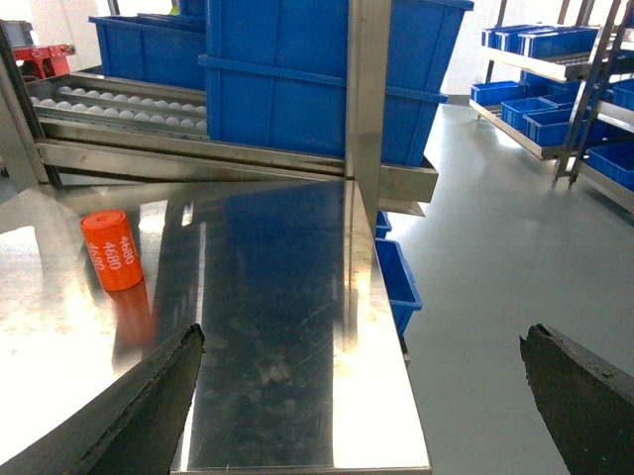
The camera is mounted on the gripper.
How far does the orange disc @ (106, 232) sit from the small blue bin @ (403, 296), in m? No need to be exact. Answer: 0.90
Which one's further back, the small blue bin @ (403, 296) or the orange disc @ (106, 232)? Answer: small blue bin
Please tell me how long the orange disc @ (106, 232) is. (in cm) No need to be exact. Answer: 9
